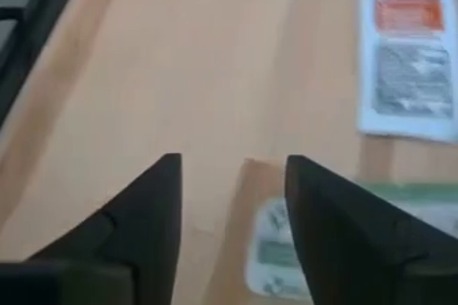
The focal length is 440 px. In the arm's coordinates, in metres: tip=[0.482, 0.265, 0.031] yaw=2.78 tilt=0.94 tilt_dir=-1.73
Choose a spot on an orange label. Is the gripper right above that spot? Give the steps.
Orange label: pixel (407, 14)
Spot straight below the gripper: (254, 208)
Offset right in the picture ≈ 0.058 m
Offset up in the picture ≈ 0.064 m
Picture right, in the arm's axes = (cos(yaw), sin(yaw)) = (cos(2.78), sin(2.78)) = (-0.935, 0.354)
Picture up, in the arm's axes = (-sin(yaw), cos(yaw)) = (-0.354, -0.935)
Move = offset right · picture right + offset up · picture up = 0.058 · (-0.935, 0.354) + 0.064 · (-0.354, -0.935) = (-0.077, -0.039) m
Goal = tip + move = (0.482, 0.265) + (-0.077, -0.039) = (0.405, 0.226) m
Distance to move = √((-0.077)² + (-0.039)²) = 0.086 m
Lined up (within 0.02 m)? 0.086 ≥ 0.02, so no
